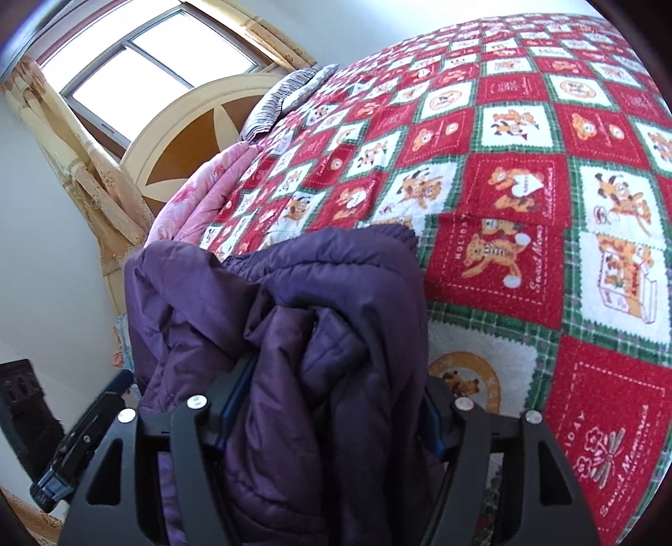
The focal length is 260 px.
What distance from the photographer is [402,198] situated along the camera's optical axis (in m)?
0.220

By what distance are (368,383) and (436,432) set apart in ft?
0.093

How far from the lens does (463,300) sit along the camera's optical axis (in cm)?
13.7

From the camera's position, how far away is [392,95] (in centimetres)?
38.0

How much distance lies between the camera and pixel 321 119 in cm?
54.3

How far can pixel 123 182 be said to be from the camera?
821 millimetres

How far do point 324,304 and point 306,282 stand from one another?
0.013m

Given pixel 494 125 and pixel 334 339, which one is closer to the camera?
pixel 334 339

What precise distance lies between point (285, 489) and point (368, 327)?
0.061 meters

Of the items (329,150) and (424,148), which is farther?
(329,150)

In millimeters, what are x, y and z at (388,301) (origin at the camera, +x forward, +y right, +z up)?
(87, 21, -5)

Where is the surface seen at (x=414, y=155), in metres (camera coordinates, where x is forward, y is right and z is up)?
(0.242, 0.094, 0.142)

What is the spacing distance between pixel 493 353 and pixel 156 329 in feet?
0.639

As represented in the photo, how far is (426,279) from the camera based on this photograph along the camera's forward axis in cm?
16.3

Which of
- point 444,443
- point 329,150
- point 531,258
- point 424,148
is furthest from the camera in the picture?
point 329,150

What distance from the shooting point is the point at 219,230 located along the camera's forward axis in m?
0.609

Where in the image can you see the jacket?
(318, 319)

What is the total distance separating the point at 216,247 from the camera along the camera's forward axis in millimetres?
522
